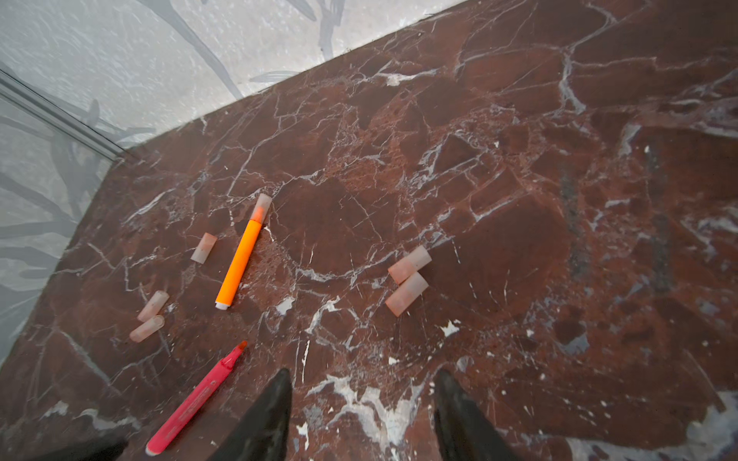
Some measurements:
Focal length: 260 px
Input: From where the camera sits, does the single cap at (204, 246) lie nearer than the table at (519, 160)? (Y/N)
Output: N
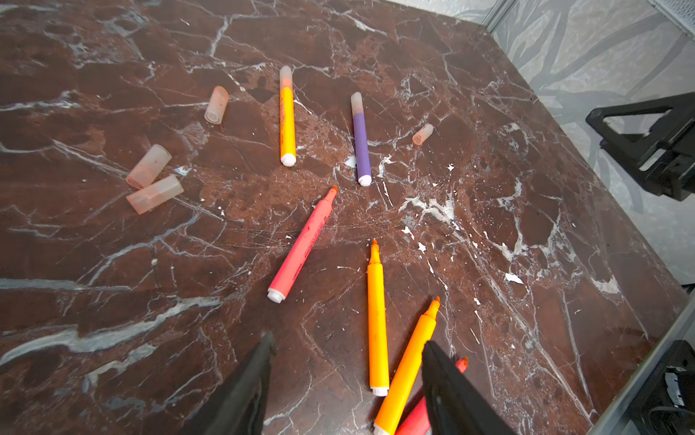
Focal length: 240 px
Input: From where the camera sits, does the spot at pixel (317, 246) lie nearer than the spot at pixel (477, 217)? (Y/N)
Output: Y
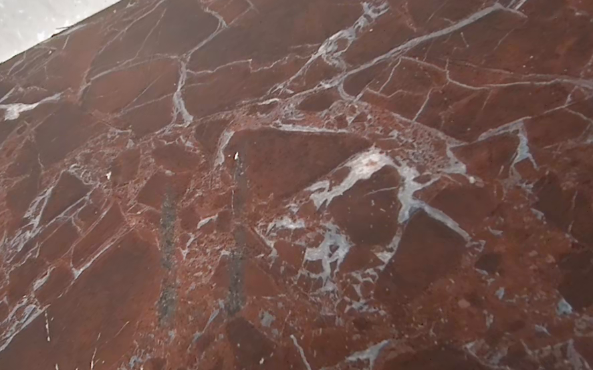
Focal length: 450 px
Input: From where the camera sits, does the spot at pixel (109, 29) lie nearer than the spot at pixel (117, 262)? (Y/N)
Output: N
